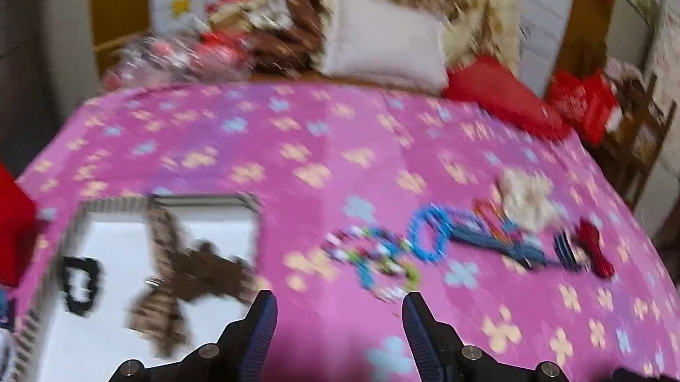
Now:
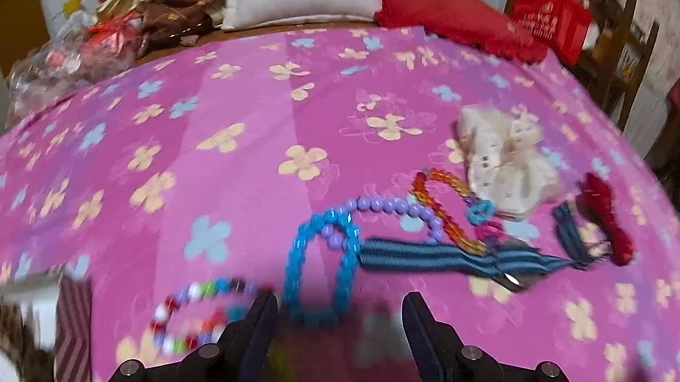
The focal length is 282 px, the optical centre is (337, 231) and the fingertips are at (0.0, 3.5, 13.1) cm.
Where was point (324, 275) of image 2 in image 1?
[430, 239]
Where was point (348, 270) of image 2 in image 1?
[445, 237]
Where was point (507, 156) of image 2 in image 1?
[528, 200]
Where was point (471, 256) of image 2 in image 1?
[505, 245]
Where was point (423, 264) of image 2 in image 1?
[481, 243]
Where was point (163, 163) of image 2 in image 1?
[316, 161]
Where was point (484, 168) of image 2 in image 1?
[514, 206]
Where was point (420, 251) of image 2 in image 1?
[479, 238]
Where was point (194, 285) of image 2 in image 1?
[358, 227]
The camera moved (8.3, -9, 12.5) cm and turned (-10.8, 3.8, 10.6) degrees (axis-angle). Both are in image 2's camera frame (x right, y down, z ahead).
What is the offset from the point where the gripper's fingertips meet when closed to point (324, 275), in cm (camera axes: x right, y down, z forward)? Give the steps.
Same point in image 1: (430, 239)
Lens distortion: small
Without the rotation = (430, 239) rotated by (10.8, -3.8, -10.6) degrees = (406, 170)
Disparity in y = 170 - 275 = -105 px
Pixels from centre = 170 - 231 = -61 px
Depth = (focal length * move down - pixels from centre * move ahead) / disparity = (282 * (-9) - (-61) * 12.5) / (-105) = (-2538 - (-762.5)) / (-105) = -1775.5 / (-105) = 16.9 cm
Right of the camera = (x - centre x) * depth / focal length = (324 - 337) * 16.9 / 282 = -0.8 cm
Down from the camera = (y - centre y) * depth / focal length = (275 - 231) * 16.9 / 282 = 2.6 cm
From the fingertips = (right, down, depth) - fingertips = (-0.8, 2.6, 16.9) - (0.0, 3.5, 13.1) = (-0.8, -0.9, 3.8) cm
Would the fingertips close on that exact spot? no
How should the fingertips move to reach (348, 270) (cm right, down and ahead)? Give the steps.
Same point in image 1: (445, 237)
Lens distortion: small
Without the rotation = (445, 237) rotated by (10.8, -3.8, -10.6) degrees = (420, 166)
Disparity in y = 166 - 270 = -104 px
Pixels from centre = 166 - 231 = -65 px
Depth = (focal length * move down - pixels from centre * move ahead) / disparity = (282 * (-9) - (-65) * 12.5) / (-104) = (-2538 - (-812.5)) / (-104) = -1725.5 / (-104) = 16.6 cm
Right of the camera = (x - centre x) * depth / focal length = (348 - 337) * 16.6 / 282 = 0.6 cm
Down from the camera = (y - centre y) * depth / focal length = (270 - 231) * 16.6 / 282 = 2.3 cm
From the fingertips = (right, down, depth) - fingertips = (0.6, 2.3, 16.6) - (0.0, 3.5, 13.1) = (0.6, -1.2, 3.5) cm
Would the fingertips close on that exact spot? no
